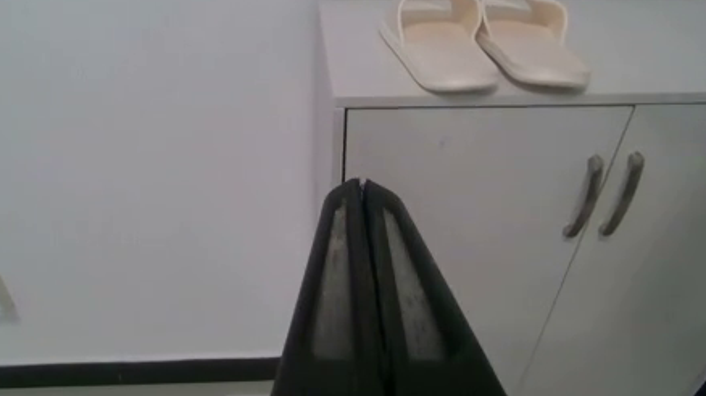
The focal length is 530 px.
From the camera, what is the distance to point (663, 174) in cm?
45.3

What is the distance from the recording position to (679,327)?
567 mm

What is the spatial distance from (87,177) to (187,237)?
15.2cm

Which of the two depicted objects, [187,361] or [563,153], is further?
[187,361]

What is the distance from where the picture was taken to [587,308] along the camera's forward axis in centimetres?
53.6

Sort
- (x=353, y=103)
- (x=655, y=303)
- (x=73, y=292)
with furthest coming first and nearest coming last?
(x=73, y=292) > (x=655, y=303) > (x=353, y=103)

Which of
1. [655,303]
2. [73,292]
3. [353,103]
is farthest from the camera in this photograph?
[73,292]

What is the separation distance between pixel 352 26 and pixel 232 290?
1.491 ft

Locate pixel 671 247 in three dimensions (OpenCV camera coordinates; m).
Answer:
(0.295, 0.046, 0.501)

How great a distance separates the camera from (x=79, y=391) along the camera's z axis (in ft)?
2.79

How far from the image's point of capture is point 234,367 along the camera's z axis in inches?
34.29

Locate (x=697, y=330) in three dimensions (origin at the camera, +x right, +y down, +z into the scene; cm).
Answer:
(36.7, 14.3, 57.2)

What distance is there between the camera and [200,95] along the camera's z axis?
0.61 m

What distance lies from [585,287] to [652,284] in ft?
0.22

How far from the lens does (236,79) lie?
609mm

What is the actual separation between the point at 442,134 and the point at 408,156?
0.03 metres

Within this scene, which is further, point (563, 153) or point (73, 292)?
point (73, 292)

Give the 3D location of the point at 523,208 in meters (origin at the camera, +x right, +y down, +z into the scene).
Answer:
(0.143, 0.009, 0.451)

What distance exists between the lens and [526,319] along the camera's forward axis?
538mm

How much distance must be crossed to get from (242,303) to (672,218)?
57.5 cm

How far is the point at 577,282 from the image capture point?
0.51 m

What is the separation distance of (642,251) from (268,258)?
0.47m

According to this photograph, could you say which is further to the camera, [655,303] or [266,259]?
[266,259]
